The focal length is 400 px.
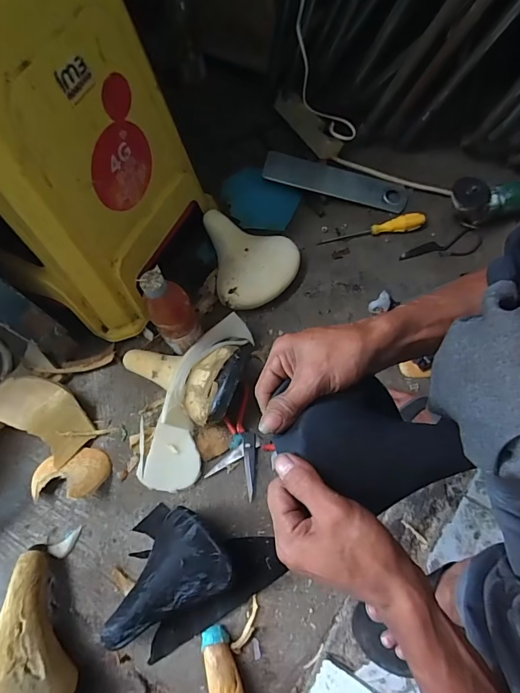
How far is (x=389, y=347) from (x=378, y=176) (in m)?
0.65

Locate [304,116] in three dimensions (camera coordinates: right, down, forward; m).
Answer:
(0.103, -0.525, 0.902)

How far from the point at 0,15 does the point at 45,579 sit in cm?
68.1

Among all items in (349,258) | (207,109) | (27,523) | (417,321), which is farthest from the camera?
(207,109)

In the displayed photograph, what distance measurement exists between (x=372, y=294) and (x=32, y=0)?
625mm

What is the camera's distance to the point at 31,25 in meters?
0.39

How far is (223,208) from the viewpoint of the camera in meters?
0.84

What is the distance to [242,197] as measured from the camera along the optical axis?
848 mm

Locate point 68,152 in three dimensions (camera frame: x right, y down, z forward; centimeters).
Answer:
(-23.0, -23.4, 47.6)

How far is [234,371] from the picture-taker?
61.9 cm

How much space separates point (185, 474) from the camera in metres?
0.65

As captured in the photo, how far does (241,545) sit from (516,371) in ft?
1.66

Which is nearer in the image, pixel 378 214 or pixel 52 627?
pixel 52 627

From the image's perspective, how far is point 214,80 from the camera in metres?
0.93

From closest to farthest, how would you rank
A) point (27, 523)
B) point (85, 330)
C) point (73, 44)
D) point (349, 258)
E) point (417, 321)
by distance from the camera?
point (417, 321) → point (73, 44) → point (27, 523) → point (85, 330) → point (349, 258)

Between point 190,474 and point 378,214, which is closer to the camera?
point 190,474

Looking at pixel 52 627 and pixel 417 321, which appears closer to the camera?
pixel 417 321

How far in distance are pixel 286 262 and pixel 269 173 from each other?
0.722 ft

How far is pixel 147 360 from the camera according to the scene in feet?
2.24

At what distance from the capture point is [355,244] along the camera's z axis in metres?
0.82

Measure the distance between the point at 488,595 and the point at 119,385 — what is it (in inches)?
23.92

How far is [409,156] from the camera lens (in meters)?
0.91

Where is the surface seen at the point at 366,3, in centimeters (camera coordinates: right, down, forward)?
(19.9, -64.5, 74.3)
